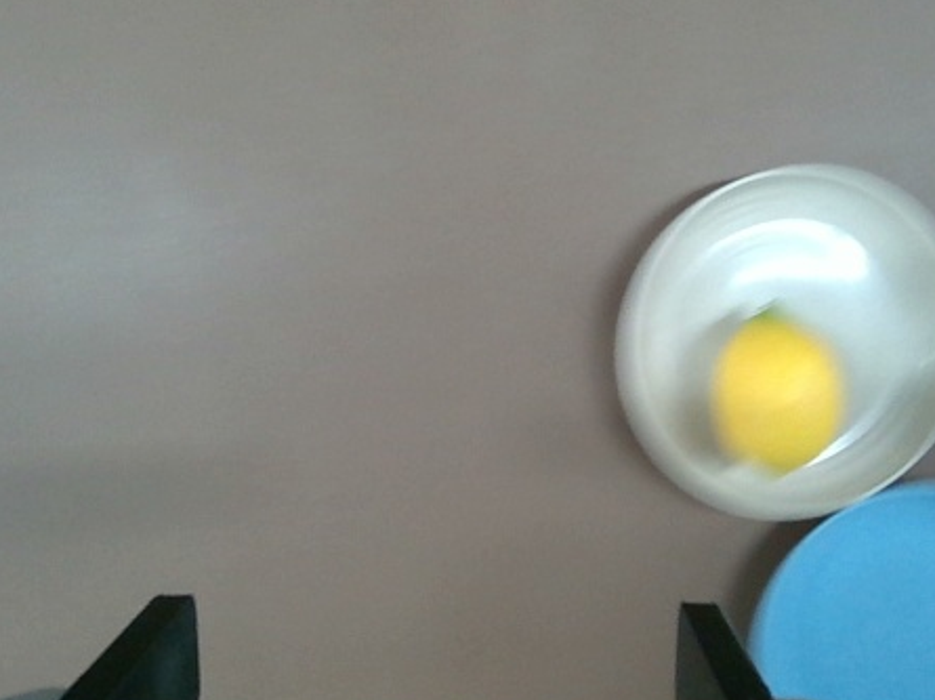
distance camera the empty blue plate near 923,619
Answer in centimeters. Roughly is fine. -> Roughly 50 centimeters.
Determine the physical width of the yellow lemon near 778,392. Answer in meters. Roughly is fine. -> Approximately 0.07 meters.
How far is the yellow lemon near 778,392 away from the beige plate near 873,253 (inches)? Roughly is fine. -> Close to 5 inches.
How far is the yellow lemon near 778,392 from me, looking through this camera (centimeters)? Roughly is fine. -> 42 centimeters, roughly.
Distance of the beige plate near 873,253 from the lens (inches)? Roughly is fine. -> 18 inches.
